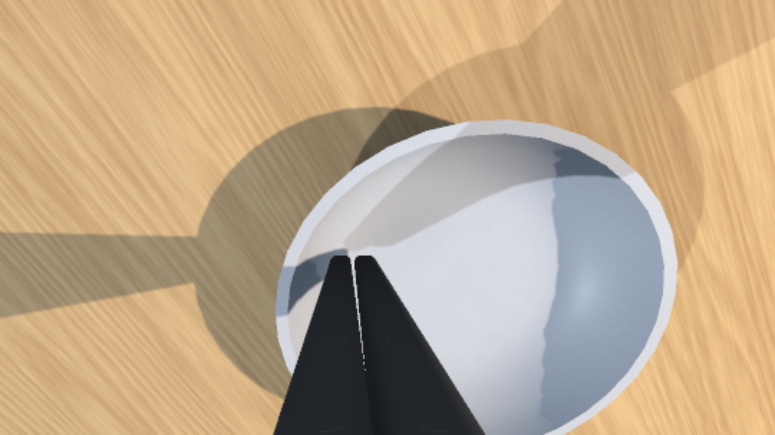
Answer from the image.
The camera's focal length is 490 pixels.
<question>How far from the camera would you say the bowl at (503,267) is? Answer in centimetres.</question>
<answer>13.7</answer>
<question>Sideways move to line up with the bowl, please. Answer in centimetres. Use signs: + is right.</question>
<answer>+4.2</answer>
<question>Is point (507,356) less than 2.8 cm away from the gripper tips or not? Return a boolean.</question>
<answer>False</answer>
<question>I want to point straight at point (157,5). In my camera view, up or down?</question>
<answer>up</answer>
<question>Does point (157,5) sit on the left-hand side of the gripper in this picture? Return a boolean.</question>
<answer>True</answer>
